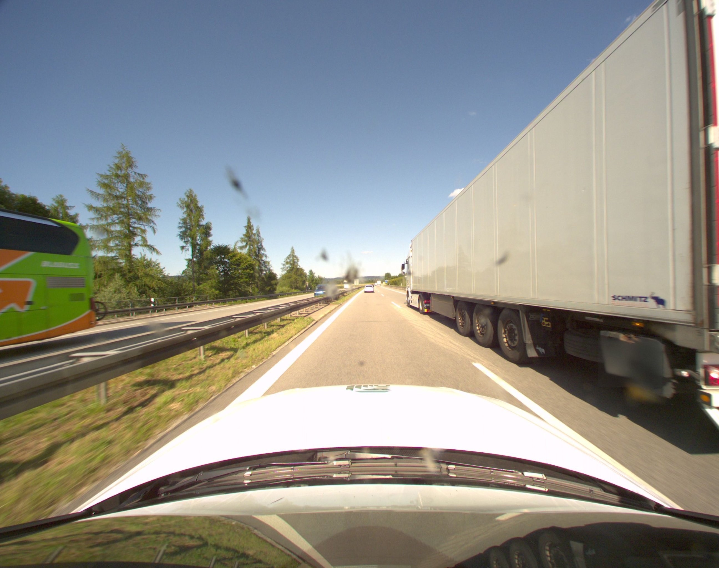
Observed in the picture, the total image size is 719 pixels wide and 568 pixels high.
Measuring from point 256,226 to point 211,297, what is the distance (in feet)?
72.0

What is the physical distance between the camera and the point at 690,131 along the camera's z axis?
2.16 metres

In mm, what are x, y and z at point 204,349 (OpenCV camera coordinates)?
(-3270, 1339, 5487)

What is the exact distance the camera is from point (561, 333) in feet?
12.5

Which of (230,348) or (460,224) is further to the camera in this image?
(460,224)

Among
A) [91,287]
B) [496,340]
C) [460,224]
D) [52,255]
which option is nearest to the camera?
[496,340]

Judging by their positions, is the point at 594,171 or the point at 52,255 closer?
the point at 594,171

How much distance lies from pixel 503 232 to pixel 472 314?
8.27 ft

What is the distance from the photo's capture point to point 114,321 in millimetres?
9994

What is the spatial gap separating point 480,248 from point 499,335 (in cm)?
193

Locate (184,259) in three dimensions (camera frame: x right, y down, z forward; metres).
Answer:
(-21.66, -2.73, 32.34)

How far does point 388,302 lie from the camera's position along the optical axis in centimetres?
2088

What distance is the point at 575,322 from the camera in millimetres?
3632

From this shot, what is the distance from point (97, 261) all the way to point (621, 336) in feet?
46.6

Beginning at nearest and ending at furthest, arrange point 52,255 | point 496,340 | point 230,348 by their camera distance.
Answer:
1. point 496,340
2. point 230,348
3. point 52,255

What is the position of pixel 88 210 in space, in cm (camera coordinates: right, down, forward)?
(-2363, -609, 2302)

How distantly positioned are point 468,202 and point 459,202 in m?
0.64

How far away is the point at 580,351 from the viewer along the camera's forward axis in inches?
145

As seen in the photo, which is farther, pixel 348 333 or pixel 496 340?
pixel 348 333

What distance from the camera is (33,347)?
7.63 metres

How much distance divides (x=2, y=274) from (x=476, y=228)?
12.2 metres

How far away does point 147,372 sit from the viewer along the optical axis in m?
4.65

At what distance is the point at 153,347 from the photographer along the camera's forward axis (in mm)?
3802
